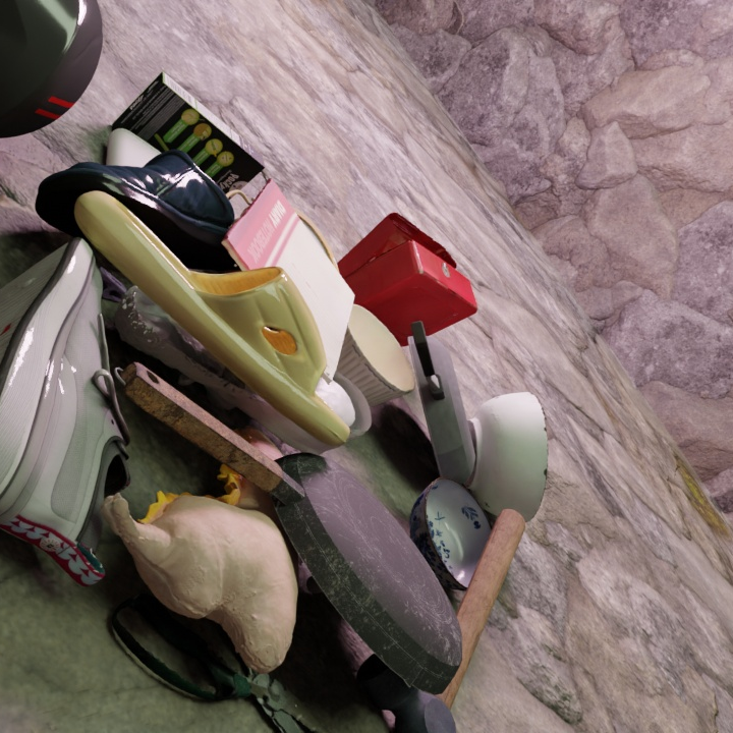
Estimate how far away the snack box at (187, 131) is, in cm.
99.6
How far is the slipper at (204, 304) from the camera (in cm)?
68.2
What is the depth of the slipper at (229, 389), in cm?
78.7
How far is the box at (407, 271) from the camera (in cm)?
119.2
